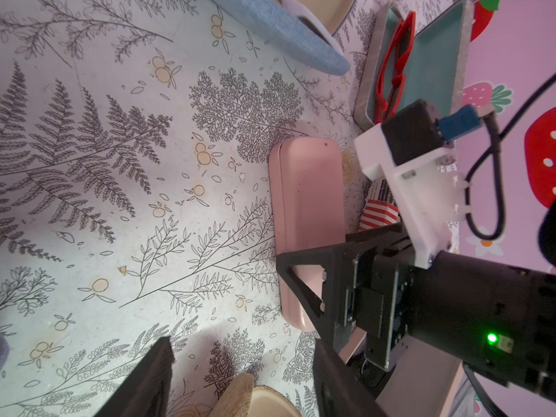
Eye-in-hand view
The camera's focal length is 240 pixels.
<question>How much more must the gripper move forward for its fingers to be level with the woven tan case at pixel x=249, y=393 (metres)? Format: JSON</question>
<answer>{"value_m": 0.030}</answer>
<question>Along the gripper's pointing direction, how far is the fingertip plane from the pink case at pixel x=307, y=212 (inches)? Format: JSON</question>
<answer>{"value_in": 4.8}</answer>
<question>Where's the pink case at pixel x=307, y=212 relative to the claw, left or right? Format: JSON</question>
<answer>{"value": "right"}</answer>
